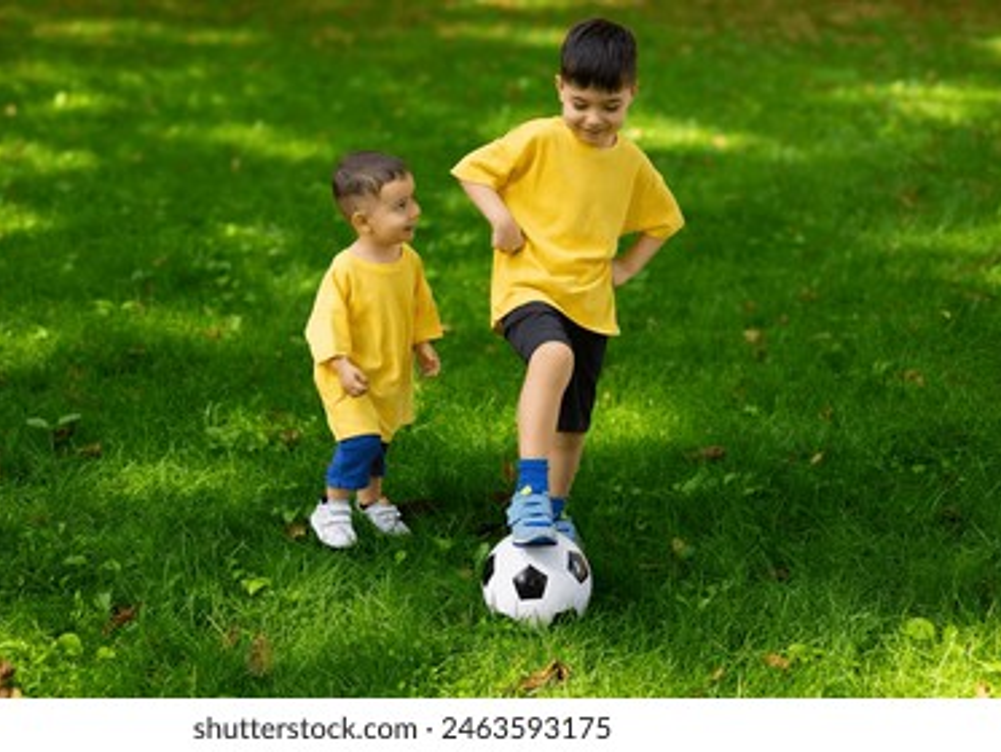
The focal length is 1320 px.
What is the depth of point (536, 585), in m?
4.047
